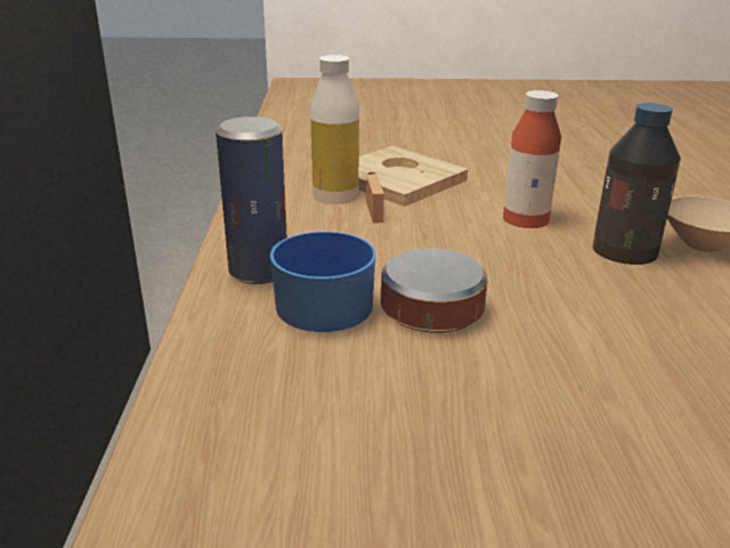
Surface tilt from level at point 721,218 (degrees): 50
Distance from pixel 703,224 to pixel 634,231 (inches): 5
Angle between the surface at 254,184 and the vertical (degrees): 0
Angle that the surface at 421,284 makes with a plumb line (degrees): 90
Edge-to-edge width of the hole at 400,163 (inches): 2
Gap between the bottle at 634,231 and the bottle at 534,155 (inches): 2
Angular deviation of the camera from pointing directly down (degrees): 62
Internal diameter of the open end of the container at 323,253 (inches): 3
